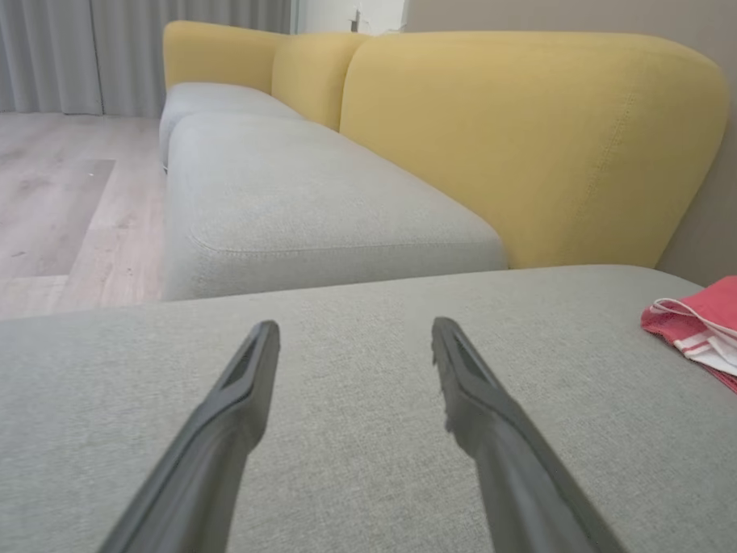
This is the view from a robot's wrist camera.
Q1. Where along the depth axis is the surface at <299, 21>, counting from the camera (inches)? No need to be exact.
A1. about 116 inches

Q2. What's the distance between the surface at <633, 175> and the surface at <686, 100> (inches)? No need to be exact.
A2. about 5 inches

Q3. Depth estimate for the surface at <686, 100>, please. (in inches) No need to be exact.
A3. about 24 inches

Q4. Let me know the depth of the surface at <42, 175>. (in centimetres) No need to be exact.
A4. about 162 centimetres

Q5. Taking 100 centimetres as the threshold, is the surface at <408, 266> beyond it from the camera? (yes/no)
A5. no

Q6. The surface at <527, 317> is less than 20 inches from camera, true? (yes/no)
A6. yes

